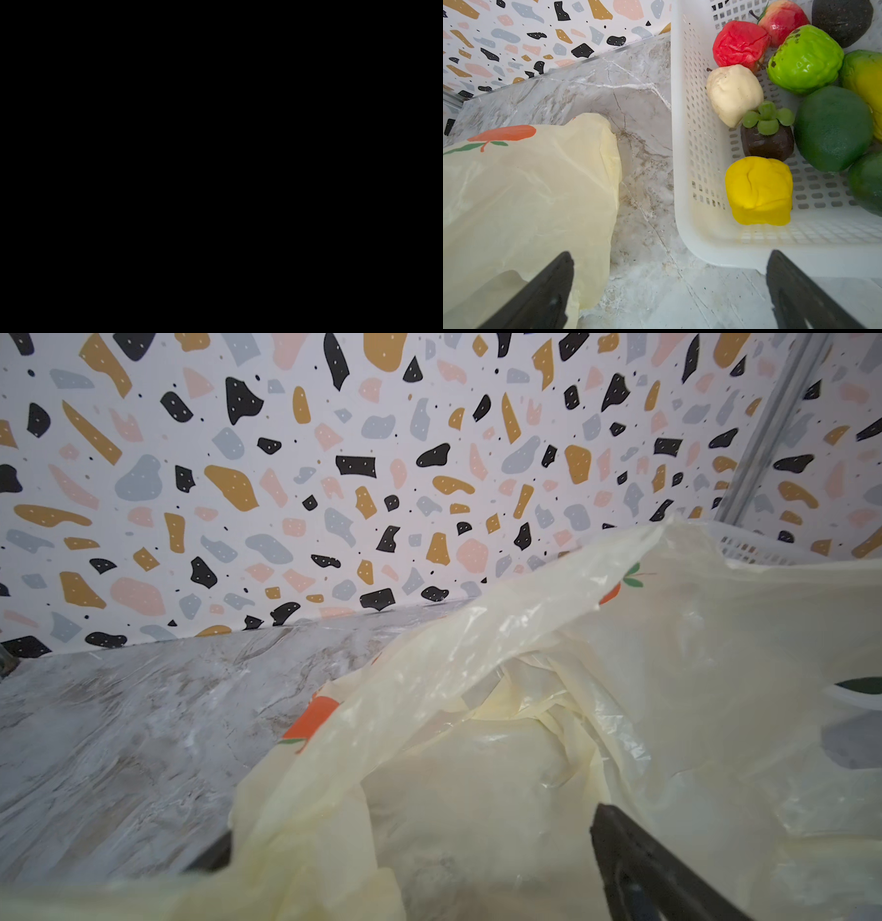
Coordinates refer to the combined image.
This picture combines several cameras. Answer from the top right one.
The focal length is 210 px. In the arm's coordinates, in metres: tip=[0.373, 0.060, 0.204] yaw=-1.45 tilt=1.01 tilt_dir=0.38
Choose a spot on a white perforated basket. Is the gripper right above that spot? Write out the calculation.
White perforated basket: pixel (680, 118)
Where the gripper would land: (709, 261)
Offset right in the picture ≈ -0.019 m
Offset up in the picture ≈ 0.124 m
Picture right, in the arm's axes = (cos(yaw), sin(yaw)) = (cos(-1.45), sin(-1.45)) = (0.121, -0.993)
Picture up, in the arm's axes = (-sin(yaw), cos(yaw)) = (0.993, 0.121)
Move = offset right × picture right + offset up × picture up = -0.019 × (0.121, -0.993) + 0.124 × (0.993, 0.121) = (0.121, 0.034) m
New position = tip + move = (0.373, 0.060) + (0.121, 0.034) = (0.494, 0.094) m
Distance to move = √(0.121² + 0.034²) = 0.126 m
Lined up (within 0.02 m)? 0.126 ≥ 0.02, so no
